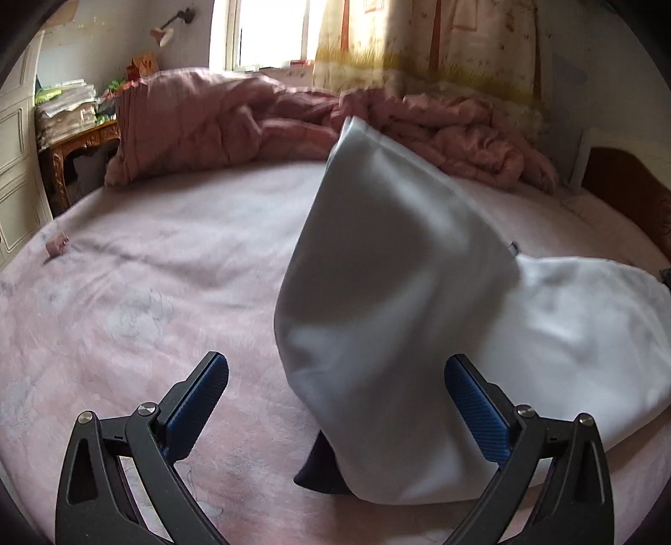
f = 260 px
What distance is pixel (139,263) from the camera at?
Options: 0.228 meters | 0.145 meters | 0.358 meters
0.228 meters

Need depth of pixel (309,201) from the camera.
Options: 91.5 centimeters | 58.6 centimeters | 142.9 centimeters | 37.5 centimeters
37.5 centimeters

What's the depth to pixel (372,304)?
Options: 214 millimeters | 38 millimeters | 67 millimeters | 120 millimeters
120 millimeters

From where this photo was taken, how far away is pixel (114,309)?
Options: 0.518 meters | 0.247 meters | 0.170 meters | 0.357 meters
0.170 meters

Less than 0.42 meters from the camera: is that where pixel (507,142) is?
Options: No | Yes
No

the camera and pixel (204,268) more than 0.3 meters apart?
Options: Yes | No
No

